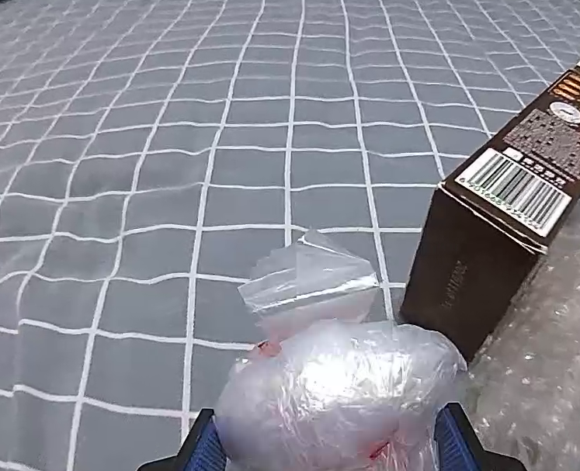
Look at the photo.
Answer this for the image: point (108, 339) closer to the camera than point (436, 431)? no
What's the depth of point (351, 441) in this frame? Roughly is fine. 86 mm
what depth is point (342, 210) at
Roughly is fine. 276 mm
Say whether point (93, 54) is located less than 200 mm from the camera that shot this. no
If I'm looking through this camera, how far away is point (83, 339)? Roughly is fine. 213 mm
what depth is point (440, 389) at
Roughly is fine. 99 mm
